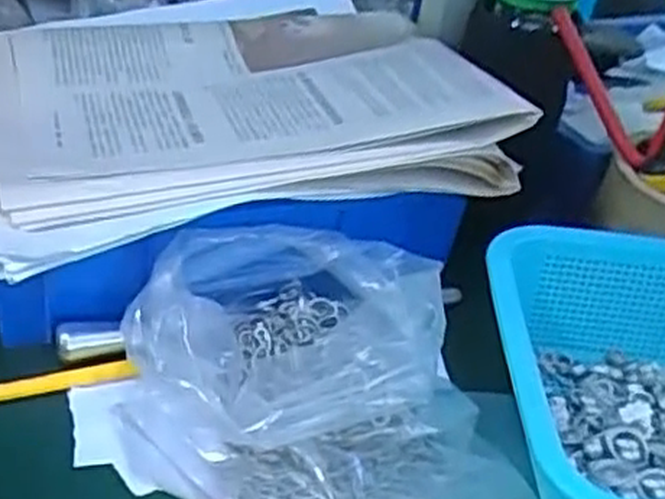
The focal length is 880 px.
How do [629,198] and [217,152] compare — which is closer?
[217,152]

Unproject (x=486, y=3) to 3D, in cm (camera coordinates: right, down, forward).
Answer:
(8.8, -14.3, 52.8)

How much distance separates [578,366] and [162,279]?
238 mm

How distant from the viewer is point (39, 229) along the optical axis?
0.392 m

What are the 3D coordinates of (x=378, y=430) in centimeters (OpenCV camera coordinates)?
(2.0, 8.4, 41.3)

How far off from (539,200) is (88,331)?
0.310 meters

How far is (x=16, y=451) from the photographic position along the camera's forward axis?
40.5 cm

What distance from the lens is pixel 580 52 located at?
1.677 feet

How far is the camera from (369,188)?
0.457 meters

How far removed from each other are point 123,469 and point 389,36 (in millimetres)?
306

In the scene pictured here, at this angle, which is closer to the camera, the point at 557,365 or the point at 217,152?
the point at 217,152

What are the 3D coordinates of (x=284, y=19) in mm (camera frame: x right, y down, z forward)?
(-33, -155, 592)

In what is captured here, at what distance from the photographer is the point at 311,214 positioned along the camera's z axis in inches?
18.14

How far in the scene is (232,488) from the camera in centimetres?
40.5

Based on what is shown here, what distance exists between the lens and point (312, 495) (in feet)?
1.329

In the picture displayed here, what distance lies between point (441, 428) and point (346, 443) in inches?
1.83

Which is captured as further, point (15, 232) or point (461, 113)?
point (461, 113)

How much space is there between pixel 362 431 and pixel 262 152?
14.3cm

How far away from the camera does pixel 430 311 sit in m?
0.405

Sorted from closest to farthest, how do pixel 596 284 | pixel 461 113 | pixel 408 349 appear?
1. pixel 408 349
2. pixel 461 113
3. pixel 596 284

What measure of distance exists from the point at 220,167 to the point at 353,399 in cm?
12.8

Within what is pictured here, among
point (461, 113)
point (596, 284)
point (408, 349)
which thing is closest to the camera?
point (408, 349)

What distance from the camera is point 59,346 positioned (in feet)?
1.471
